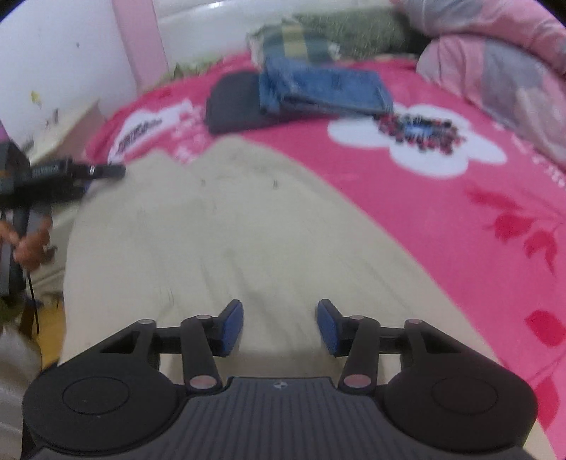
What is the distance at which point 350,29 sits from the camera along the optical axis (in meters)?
0.504

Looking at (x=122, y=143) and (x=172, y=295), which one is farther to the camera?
(x=122, y=143)

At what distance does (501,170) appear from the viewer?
254 millimetres

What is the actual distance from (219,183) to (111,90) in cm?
81.5

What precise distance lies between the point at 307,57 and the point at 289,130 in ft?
1.149

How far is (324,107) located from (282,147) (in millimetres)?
96

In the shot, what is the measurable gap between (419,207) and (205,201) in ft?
0.664

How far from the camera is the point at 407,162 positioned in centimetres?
28.0

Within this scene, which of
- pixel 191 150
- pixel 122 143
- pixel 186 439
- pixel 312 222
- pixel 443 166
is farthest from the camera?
pixel 122 143

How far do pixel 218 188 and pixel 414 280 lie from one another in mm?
179

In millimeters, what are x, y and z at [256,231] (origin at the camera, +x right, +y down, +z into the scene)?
(-18, -8, 199)

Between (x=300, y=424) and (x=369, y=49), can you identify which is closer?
(x=300, y=424)

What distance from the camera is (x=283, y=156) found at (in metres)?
0.278

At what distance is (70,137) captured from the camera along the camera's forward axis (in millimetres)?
466

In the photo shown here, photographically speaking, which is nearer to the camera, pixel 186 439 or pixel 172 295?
pixel 186 439

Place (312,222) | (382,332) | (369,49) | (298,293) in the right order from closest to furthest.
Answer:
(382,332) → (298,293) → (312,222) → (369,49)

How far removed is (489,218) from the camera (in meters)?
0.214

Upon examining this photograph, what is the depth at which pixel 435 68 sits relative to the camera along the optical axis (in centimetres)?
42.2

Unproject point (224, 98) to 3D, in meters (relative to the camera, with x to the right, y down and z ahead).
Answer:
(-0.087, -0.223, 0.361)

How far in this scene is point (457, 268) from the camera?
0.187 meters

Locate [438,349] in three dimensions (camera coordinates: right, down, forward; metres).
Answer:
(0.052, 0.035, 0.071)

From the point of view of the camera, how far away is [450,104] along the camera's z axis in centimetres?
37.4

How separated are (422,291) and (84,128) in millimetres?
834
